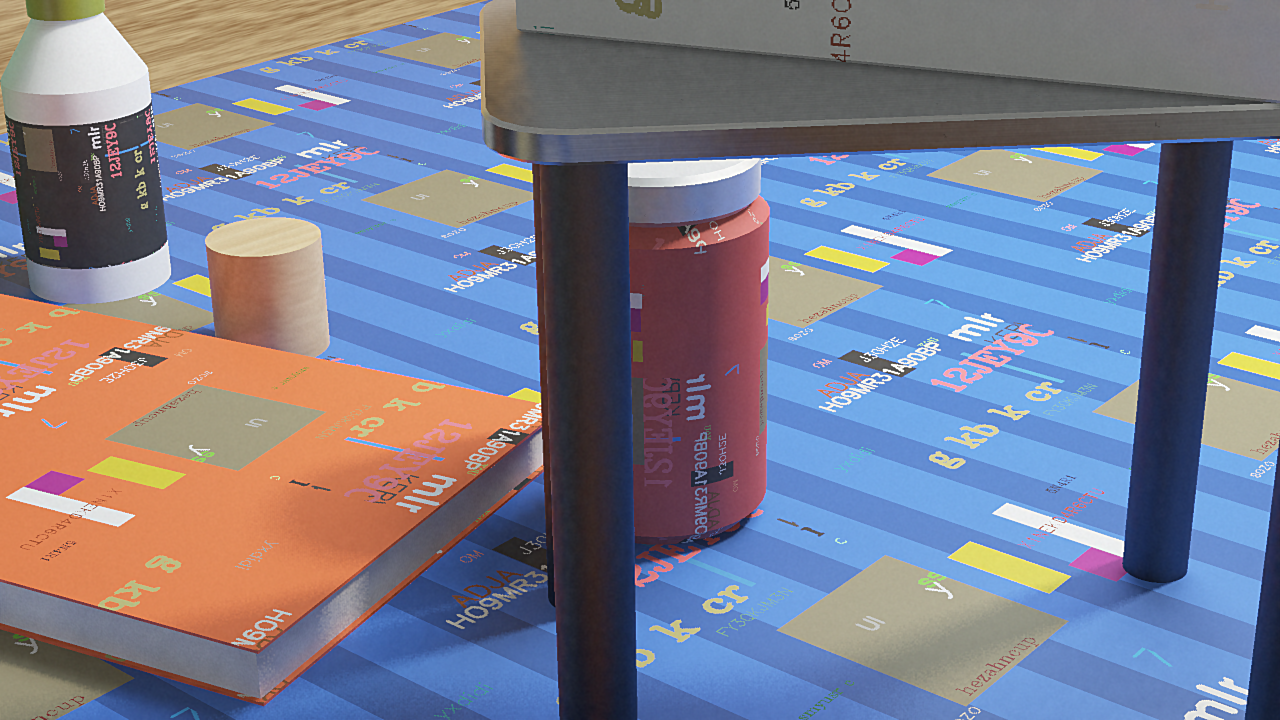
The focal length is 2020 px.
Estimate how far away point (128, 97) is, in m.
0.798
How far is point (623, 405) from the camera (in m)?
0.455
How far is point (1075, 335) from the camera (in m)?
0.774
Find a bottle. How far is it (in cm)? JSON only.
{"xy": [84, 157], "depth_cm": 79.5}
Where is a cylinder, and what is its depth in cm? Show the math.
Location: (269, 284)
Edge pixels: (211, 294), (324, 284)
Size in the image = √((324 - 211)² + (294 - 284)²) = 113 px
Real size ≈ 4.2 cm
Distance = focal length · real size / size in the image = 2020 · 4.2 / 113 = 75.1 cm
